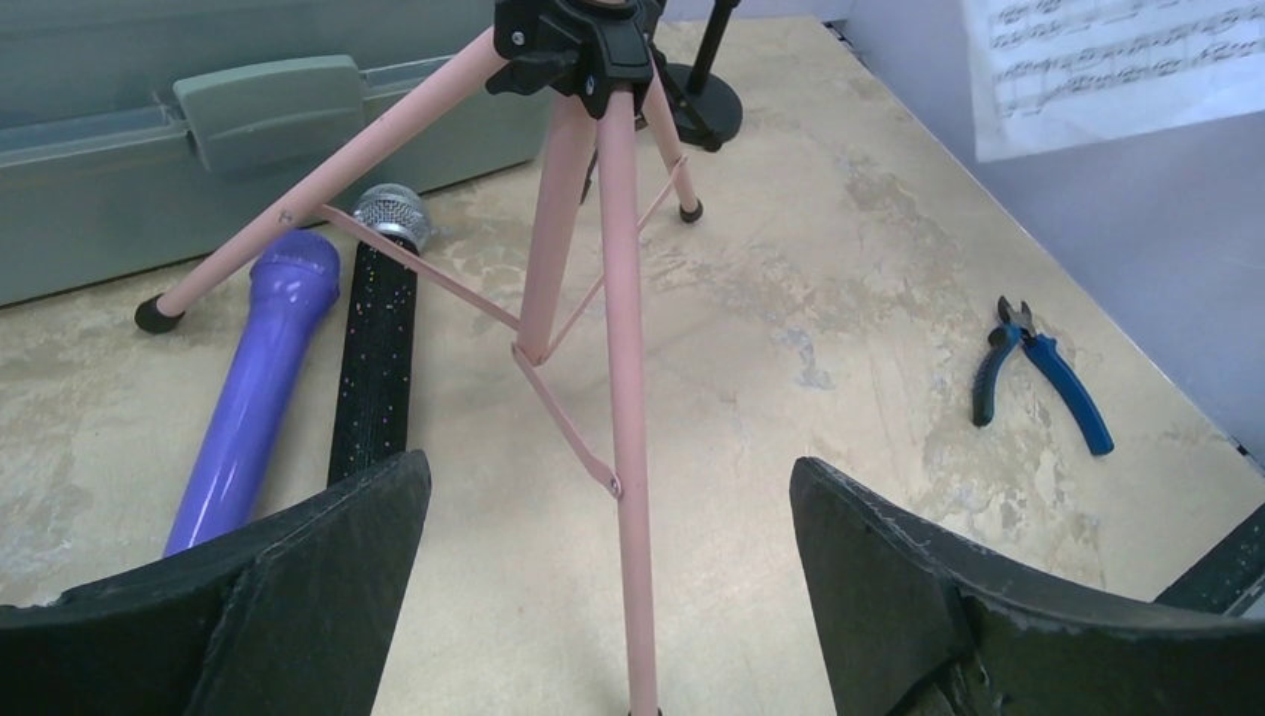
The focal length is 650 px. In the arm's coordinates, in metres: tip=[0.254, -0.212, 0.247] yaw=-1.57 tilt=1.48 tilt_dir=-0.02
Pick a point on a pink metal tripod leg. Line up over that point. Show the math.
Pink metal tripod leg: pixel (627, 375)
Spot straight below the gripper: (518, 670)
Error right in the picture ~ 0.019 m
Error up in the picture ~ 0.076 m
Picture right, in the arm's axes = (cos(yaw), sin(yaw)) = (cos(-1.57), sin(-1.57)) = (0.001, -1.000)
Picture up, in the arm's axes = (-sin(yaw), cos(yaw)) = (1.000, 0.001)
Move = error right * picture right + error up * picture up = 0.019 * (0.001, -1.000) + 0.076 * (1.000, 0.001) = (0.076, -0.019) m
New position = tip + move = (0.254, -0.212) + (0.076, -0.019) = (0.330, -0.231) m
Distance to move = sqrt(0.076**2 + (-0.019)**2) = 0.078 m
Lined up before the move (within 0.02 m)? 0.078 >= 0.02, so no
